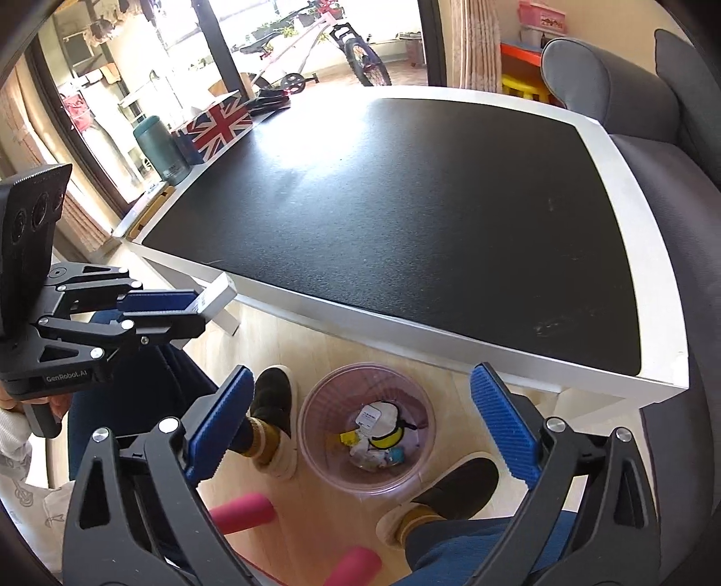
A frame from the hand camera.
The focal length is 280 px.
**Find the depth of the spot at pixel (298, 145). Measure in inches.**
15.2

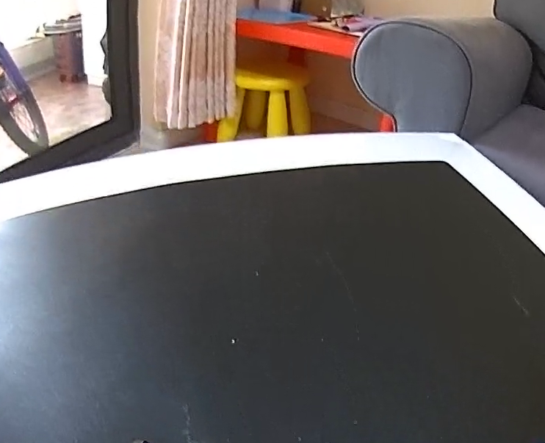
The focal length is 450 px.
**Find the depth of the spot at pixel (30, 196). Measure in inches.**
19.9

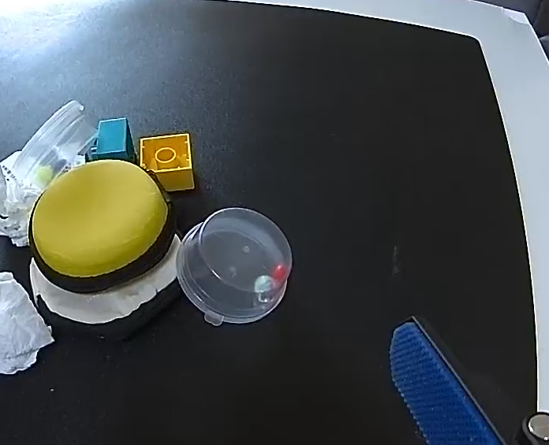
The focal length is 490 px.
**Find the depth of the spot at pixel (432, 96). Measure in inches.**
14.8

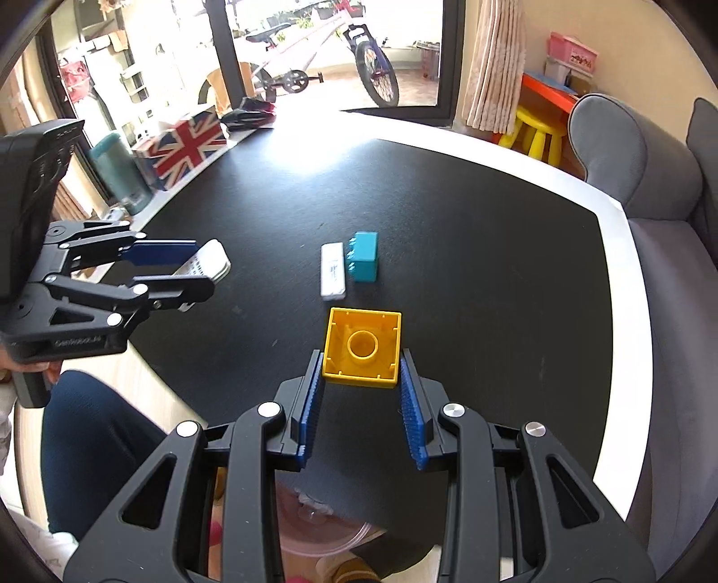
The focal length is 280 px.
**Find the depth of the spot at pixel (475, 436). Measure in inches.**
2.5

